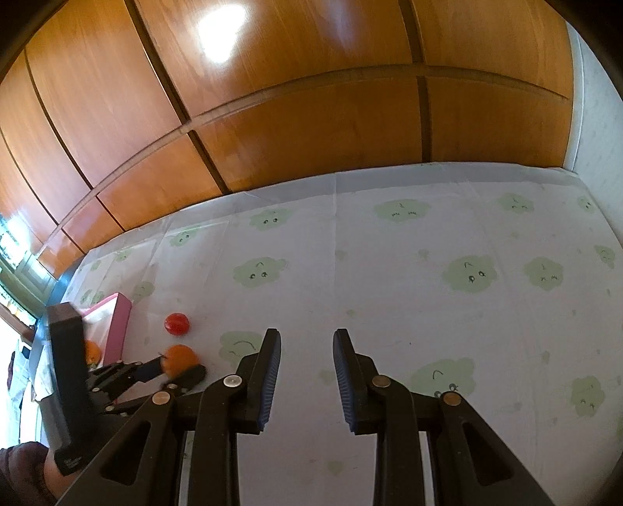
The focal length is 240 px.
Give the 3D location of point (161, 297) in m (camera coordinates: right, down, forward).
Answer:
(-0.211, 0.037, 0.302)

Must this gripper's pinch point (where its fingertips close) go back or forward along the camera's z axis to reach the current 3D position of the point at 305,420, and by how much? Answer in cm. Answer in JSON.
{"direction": "forward", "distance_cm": 3.9}

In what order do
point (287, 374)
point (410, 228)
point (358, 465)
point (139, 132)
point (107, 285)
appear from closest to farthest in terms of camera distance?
point (358, 465) < point (287, 374) < point (410, 228) < point (139, 132) < point (107, 285)

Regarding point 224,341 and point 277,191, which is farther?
point 277,191

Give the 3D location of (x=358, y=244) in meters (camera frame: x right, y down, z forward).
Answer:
(0.059, -0.031, 0.268)

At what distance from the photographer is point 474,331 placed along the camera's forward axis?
0.561 feet

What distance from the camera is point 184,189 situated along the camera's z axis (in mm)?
440

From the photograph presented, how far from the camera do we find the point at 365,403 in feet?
0.234

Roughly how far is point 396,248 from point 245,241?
0.199 metres

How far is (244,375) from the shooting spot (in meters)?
0.084

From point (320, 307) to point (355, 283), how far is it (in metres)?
0.042

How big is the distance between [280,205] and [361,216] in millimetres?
128

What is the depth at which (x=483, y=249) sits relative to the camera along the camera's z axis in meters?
0.216

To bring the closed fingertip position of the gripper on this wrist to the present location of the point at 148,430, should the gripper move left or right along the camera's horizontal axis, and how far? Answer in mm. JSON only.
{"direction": "left", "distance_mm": 51}

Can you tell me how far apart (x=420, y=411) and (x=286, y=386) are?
0.478 feet

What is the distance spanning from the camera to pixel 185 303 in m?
0.283

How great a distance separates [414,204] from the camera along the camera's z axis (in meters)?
0.284

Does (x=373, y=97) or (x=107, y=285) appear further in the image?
(x=107, y=285)

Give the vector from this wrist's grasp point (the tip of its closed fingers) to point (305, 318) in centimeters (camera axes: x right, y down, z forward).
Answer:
(-0.2, 0.8, 10.0)

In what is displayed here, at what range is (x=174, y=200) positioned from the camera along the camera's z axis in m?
0.463

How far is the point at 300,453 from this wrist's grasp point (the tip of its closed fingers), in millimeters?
110

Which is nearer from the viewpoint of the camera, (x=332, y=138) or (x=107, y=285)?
(x=332, y=138)

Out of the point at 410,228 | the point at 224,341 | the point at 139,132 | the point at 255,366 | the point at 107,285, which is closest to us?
the point at 255,366

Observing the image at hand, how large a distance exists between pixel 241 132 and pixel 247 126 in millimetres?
16

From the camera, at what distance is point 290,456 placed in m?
0.150

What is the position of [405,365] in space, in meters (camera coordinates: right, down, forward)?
(0.081, 0.077, 0.175)

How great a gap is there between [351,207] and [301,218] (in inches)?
2.72
